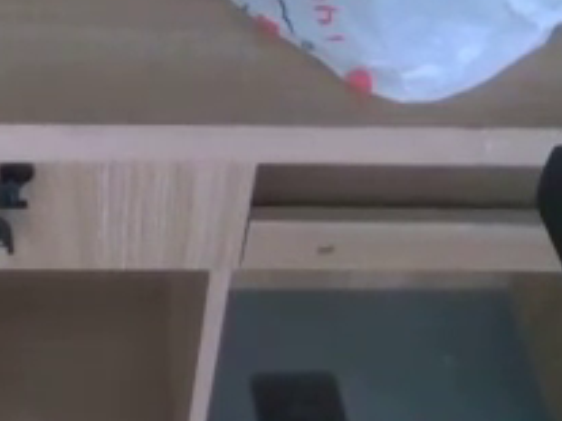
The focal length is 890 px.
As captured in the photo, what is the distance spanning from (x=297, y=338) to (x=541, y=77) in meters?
0.652

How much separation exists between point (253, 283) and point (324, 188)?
0.630 metres

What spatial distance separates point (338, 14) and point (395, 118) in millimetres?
73

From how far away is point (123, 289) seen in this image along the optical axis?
0.991m

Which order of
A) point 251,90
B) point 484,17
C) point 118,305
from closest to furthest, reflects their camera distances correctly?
1. point 484,17
2. point 251,90
3. point 118,305

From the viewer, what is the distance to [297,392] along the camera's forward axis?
1.077 m

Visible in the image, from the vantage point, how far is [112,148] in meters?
0.458

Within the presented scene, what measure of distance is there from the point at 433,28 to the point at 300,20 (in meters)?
0.066

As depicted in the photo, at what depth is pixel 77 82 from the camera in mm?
469

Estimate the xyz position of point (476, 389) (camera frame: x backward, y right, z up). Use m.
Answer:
(-1.130, 0.226, -0.218)

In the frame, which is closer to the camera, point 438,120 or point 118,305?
point 438,120

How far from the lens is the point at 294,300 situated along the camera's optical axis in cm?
115.6

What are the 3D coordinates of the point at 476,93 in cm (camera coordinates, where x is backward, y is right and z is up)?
(-50.9, 10.1, 6.2)

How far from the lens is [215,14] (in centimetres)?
52.3

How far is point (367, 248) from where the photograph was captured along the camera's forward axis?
0.572 m

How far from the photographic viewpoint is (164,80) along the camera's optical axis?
0.481 metres

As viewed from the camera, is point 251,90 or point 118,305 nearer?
point 251,90

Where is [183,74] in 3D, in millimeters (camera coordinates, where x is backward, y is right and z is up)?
(-486, -55, 74)

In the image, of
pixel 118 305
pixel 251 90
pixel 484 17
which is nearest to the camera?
pixel 484 17

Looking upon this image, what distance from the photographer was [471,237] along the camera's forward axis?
0.579m

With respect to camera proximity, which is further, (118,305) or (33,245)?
(118,305)

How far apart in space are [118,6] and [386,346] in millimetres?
725

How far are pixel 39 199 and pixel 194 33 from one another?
0.130m
